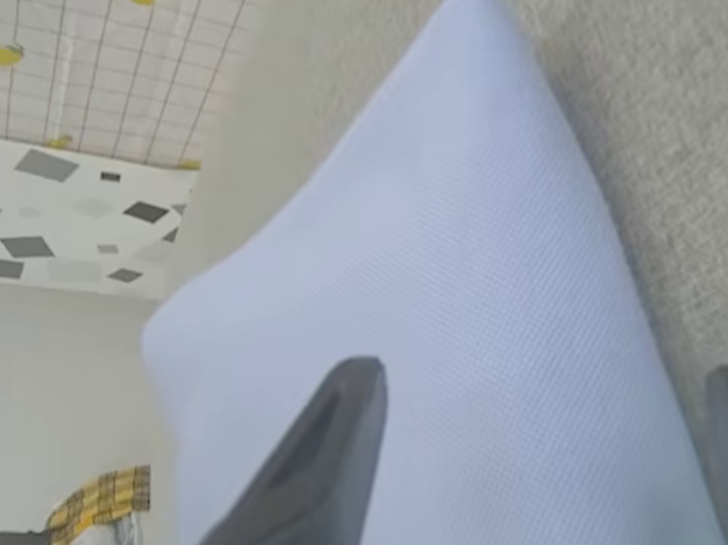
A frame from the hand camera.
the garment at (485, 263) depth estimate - 0.148 m
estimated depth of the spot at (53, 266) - 1.837 m
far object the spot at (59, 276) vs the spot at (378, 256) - the spot at (59, 276)
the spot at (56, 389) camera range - 2.010 m
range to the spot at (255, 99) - 0.418 m
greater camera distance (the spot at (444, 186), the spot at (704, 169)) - the spot at (444, 186)
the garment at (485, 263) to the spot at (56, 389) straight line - 2.013 m
